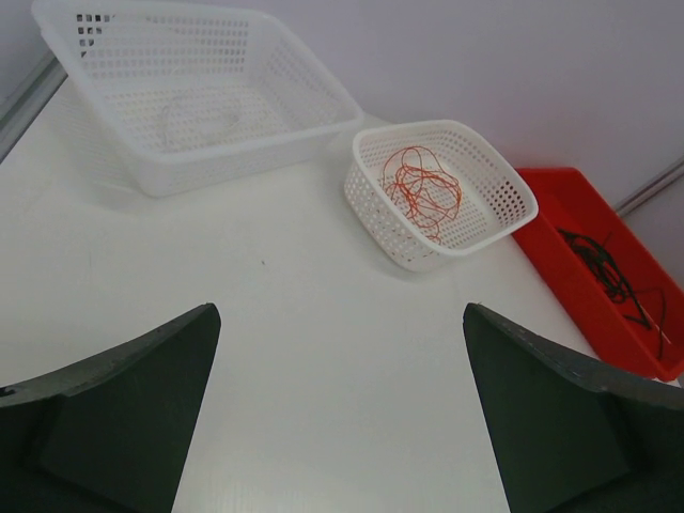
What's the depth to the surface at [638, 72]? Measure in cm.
That's 77.2 centimeters.

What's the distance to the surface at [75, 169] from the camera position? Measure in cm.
The surface at [75, 169] sits about 46.8 centimeters away.

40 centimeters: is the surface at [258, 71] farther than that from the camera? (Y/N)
Y

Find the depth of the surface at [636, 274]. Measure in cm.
Depth: 87.5 centimeters.

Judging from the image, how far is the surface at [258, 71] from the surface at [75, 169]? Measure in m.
Just about 0.348 meters.

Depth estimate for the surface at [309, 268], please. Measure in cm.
Somewhere near 53.6 centimeters.

